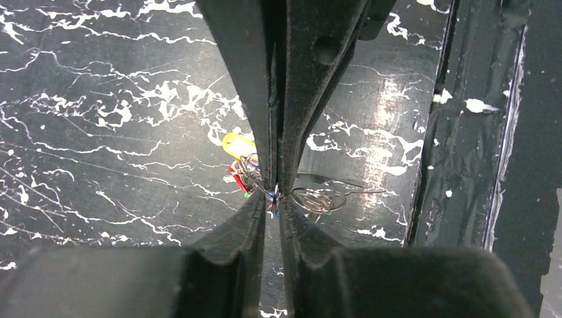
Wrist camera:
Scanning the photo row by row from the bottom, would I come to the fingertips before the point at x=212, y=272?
No.

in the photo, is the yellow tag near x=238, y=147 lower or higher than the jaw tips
Higher.

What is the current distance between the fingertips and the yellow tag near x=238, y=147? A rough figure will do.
150 mm.

